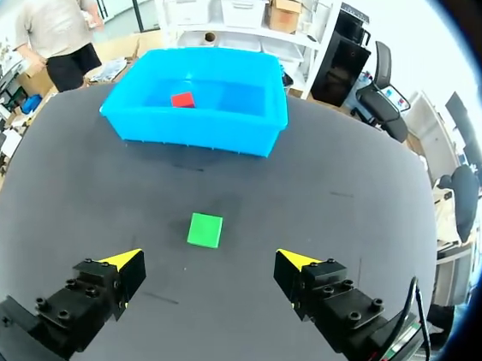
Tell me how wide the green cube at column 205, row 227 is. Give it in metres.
0.029
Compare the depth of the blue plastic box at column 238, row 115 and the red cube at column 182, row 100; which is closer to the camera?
blue plastic box
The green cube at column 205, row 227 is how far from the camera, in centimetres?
16.8
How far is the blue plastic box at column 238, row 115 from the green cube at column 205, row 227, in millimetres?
112
